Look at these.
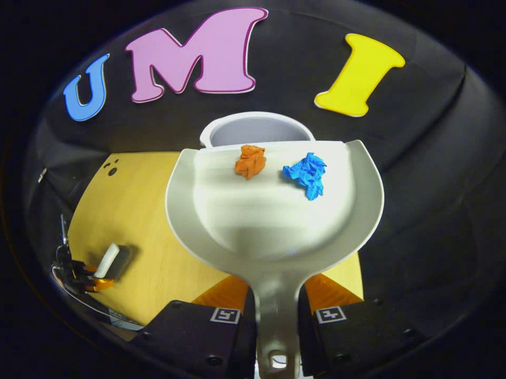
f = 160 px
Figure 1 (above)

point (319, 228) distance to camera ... 6 inches
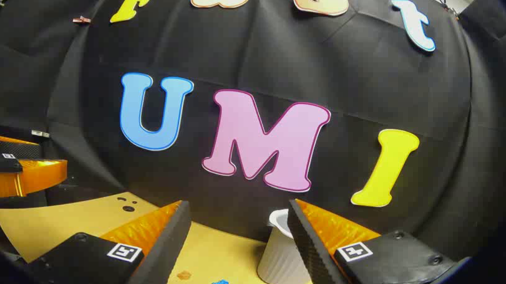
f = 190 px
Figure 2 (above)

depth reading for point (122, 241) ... 3 inches
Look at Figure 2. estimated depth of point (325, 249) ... 3 inches
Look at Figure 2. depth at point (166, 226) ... 4 inches
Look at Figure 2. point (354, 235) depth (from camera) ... 3 inches
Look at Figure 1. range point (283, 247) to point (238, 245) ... 2 inches
